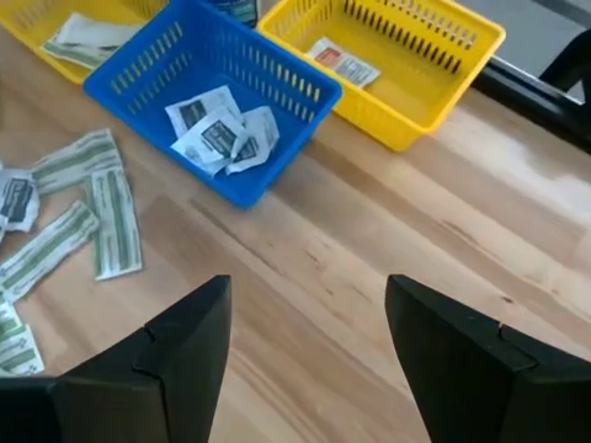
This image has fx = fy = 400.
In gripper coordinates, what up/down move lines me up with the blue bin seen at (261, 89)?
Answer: Up: 1.7 inches.
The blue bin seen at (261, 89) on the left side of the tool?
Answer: Yes.
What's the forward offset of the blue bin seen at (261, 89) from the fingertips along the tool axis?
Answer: 10.1 inches.
